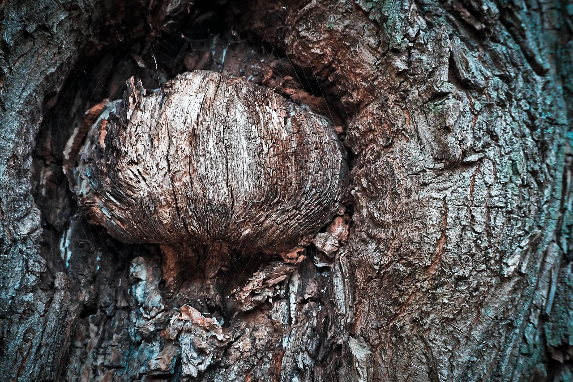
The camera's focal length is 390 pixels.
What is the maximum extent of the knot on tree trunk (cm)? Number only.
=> 19.0
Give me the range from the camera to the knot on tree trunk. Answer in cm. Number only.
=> 25.7
